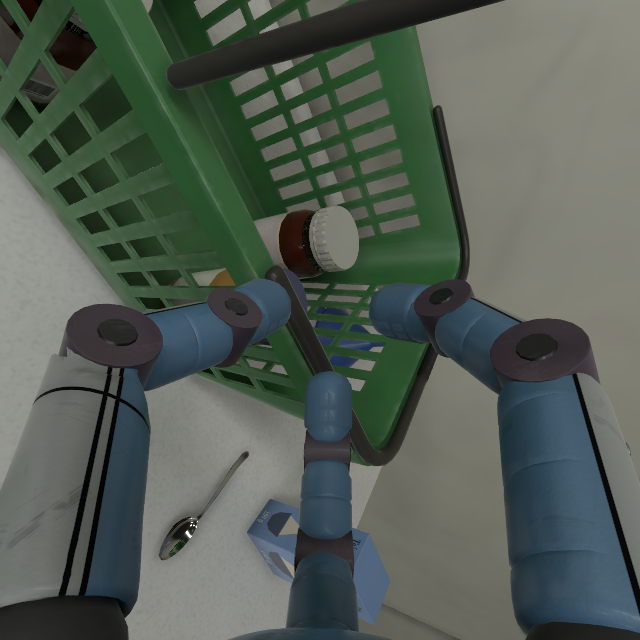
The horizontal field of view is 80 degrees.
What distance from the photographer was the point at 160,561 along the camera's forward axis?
379 millimetres

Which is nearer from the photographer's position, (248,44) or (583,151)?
(248,44)

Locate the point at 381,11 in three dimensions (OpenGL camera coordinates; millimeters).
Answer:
(15, 75, -93)

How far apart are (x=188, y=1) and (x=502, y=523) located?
1310 mm

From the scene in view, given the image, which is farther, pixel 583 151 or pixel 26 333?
pixel 583 151

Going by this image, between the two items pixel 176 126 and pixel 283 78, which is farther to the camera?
pixel 283 78

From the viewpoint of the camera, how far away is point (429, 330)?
106 millimetres

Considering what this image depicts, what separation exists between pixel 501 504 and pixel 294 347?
1083 millimetres

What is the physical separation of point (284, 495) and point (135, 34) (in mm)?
520

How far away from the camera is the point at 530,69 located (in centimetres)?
44.2

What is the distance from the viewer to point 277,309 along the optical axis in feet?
0.386

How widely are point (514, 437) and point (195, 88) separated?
47.7 centimetres

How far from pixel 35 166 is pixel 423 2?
0.290 meters

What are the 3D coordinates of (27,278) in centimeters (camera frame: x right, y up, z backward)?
(-22.7, 3.2, -29.7)

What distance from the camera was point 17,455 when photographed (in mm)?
56

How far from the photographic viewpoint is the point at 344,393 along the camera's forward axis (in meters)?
0.140

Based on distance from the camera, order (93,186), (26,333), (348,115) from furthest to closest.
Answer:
(348,115), (93,186), (26,333)

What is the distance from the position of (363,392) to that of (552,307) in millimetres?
454

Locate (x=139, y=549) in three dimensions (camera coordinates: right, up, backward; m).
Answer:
(-0.026, -0.033, -0.055)

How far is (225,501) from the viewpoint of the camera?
0.445 meters

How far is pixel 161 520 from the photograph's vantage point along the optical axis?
1.250 ft

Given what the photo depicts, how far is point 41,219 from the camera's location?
30.5 centimetres

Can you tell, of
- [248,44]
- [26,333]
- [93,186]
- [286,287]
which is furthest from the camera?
[93,186]
